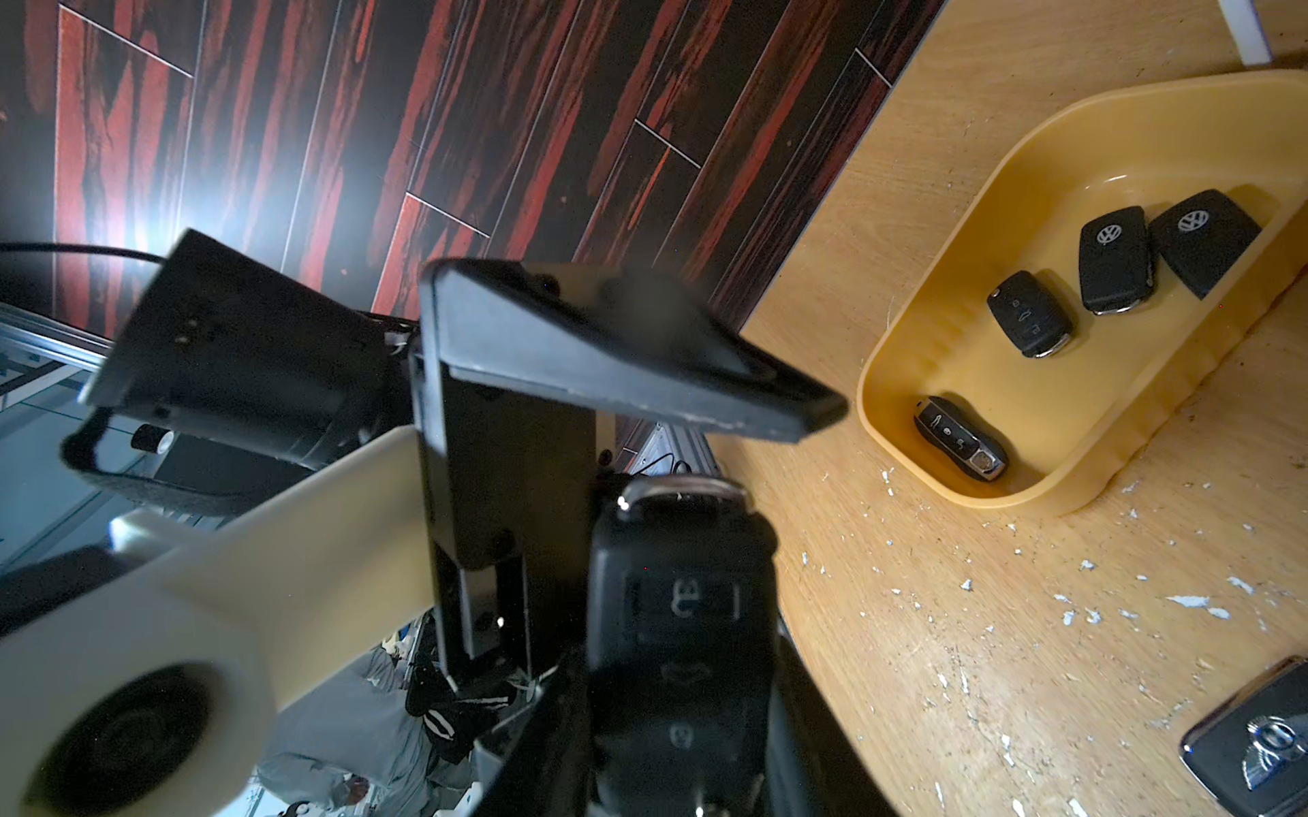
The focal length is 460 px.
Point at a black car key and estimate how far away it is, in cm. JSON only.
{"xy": [1029, 313], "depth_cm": 32.1}
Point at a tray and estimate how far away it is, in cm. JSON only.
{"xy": [1142, 146], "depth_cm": 29.0}
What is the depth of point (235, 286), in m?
0.13
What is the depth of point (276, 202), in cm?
58.8
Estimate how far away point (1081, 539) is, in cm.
27.1
